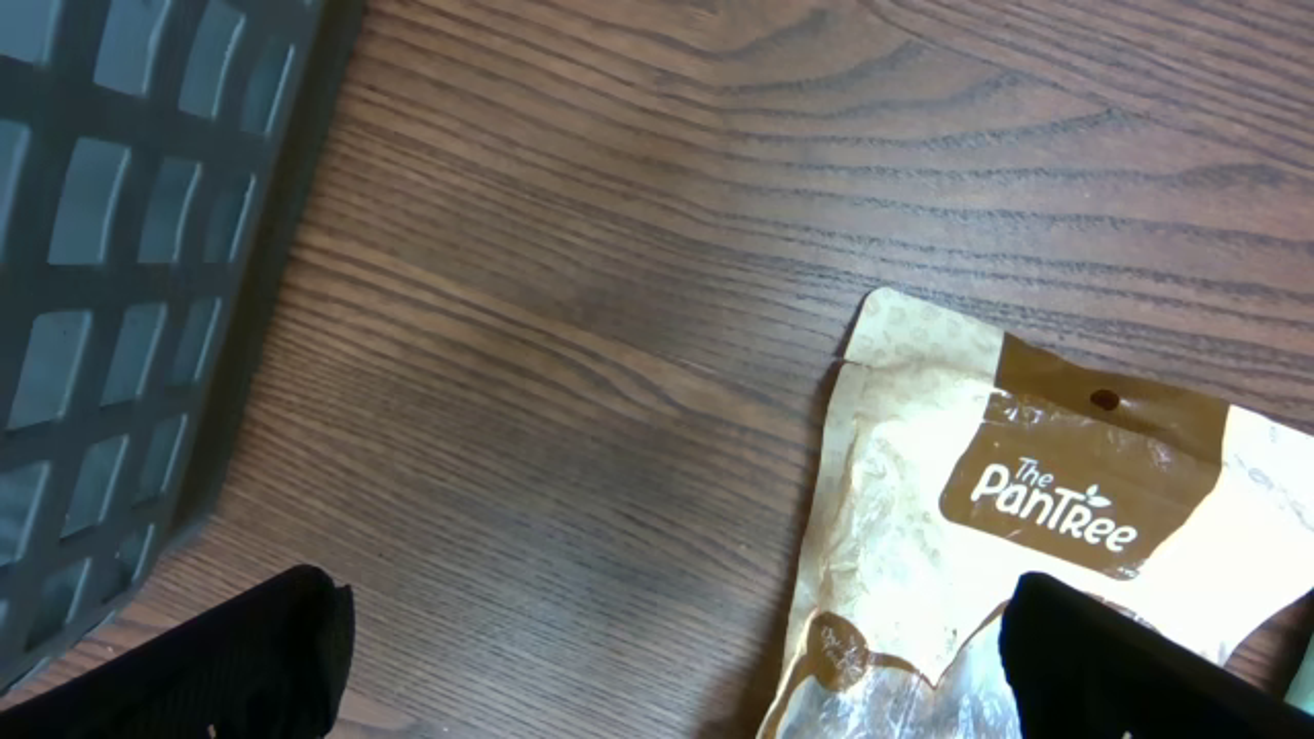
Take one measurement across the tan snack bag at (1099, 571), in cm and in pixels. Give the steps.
Physical span: about 14.7 cm
Opposite edges: (813, 511), (1275, 609)
Apparent span = sqrt((1275 - 813)^2 + (609 - 511)^2) = 472 px
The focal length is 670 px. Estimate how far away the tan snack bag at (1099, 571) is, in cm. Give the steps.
Distance from the camera = focal length * physical span / apparent span = 670 * 14.7 / 472 = 20.9 cm
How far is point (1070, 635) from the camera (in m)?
0.079
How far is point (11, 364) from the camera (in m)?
0.132
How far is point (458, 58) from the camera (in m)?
0.226
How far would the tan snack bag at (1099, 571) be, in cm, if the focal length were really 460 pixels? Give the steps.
Distance from the camera = focal length * physical span / apparent span = 460 * 14.7 / 472 = 14.3 cm
